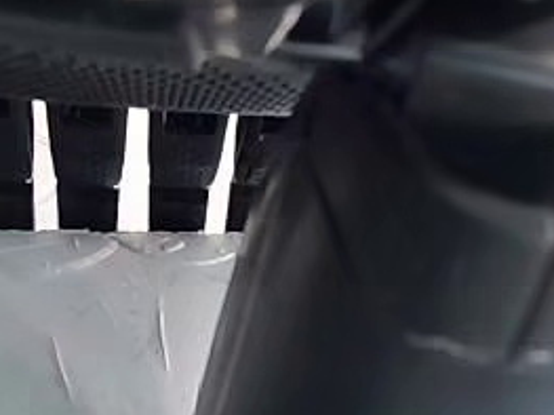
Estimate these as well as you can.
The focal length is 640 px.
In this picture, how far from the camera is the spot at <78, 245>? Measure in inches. 4.2 inches
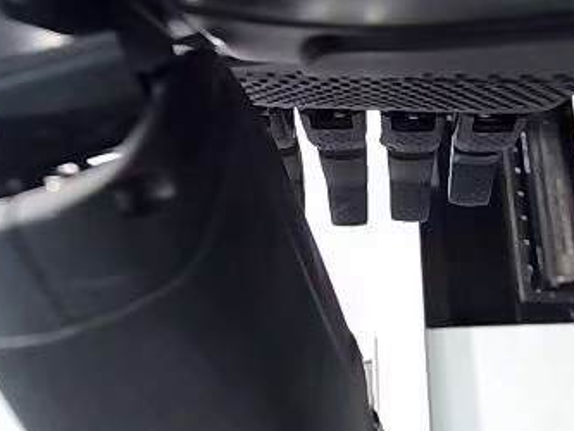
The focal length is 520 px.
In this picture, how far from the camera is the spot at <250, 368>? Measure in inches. 2.6 inches
